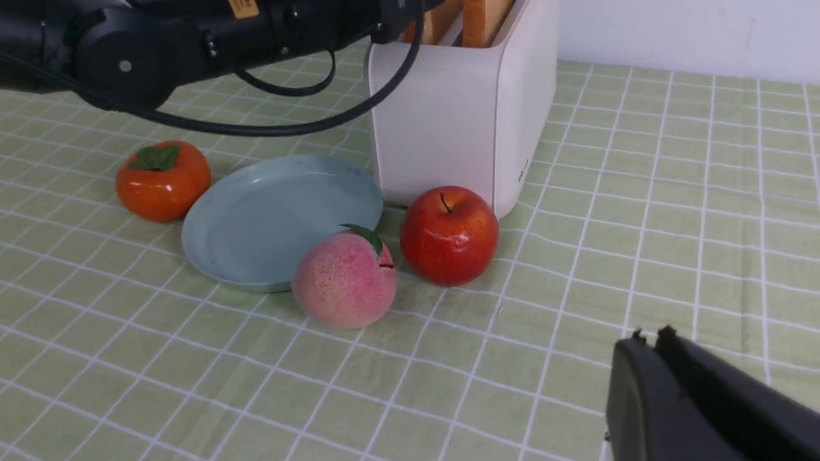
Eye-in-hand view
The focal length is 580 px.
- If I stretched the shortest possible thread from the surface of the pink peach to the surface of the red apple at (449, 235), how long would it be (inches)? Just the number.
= 0.5
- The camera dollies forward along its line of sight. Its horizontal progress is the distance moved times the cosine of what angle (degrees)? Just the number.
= 41
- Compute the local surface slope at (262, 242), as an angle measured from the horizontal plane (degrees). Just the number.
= 1
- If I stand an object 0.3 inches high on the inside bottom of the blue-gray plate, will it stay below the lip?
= Yes.
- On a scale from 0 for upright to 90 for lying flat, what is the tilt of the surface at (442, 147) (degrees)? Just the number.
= 2
